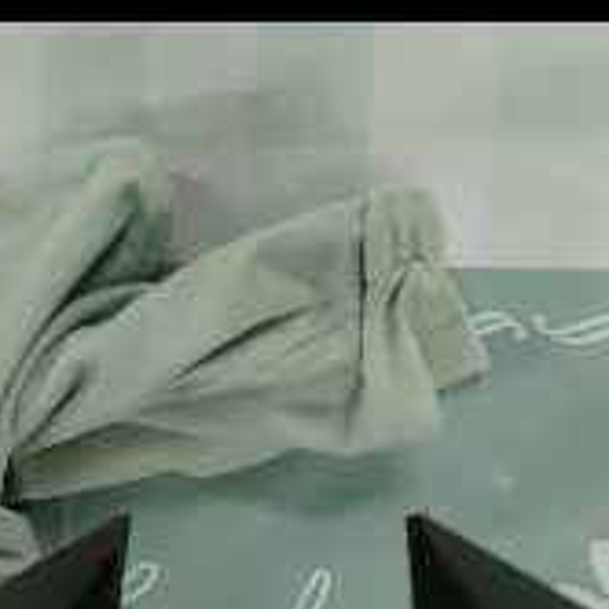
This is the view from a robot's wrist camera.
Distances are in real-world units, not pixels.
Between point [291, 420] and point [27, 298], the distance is 9.1 centimeters.
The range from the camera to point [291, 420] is 26.8 centimeters.
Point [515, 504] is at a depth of 27.5 centimeters.
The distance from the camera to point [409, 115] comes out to 27.9 centimeters.
